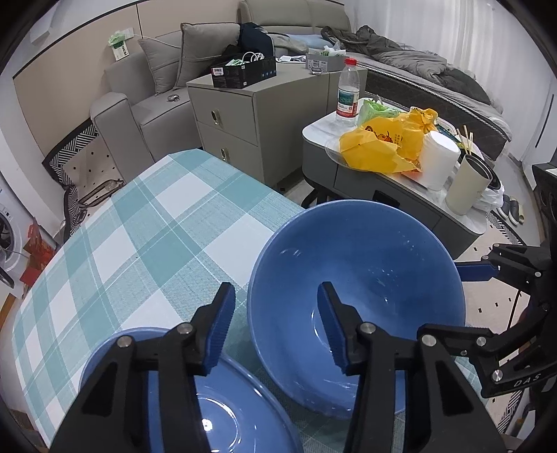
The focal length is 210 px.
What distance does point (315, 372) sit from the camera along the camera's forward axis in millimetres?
133

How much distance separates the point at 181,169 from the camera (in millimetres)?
351

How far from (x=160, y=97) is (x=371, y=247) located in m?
1.41

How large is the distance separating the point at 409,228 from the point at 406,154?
0.43 meters

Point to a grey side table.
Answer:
(400, 206)

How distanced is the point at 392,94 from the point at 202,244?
143.6 cm

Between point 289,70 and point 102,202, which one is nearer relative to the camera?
point 289,70

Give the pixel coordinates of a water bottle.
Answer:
(348, 91)

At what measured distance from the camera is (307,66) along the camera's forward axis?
0.62 meters

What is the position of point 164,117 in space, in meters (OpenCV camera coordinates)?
(-0.538, -0.542, 0.811)

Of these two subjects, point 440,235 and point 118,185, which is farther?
point 118,185

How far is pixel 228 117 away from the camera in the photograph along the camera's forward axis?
616 millimetres

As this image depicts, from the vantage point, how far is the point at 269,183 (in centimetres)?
76.3

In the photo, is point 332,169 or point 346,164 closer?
point 346,164

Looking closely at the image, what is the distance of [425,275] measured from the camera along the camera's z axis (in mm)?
156

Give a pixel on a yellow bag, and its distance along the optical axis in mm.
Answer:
(383, 146), 352 mm

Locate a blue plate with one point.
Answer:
(226,418)

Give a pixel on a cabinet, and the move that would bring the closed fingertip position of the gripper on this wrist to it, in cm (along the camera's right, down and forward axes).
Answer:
[258,115], offset (-5.2, -35.4, 39.4)

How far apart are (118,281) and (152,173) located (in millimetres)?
224

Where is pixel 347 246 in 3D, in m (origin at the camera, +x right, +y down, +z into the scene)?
(0.066, 0.014, 0.193)

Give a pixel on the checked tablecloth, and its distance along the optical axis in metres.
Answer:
[139, 244], 0.261 metres

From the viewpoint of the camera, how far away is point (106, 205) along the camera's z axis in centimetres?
31.5

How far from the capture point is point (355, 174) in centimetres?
51.8
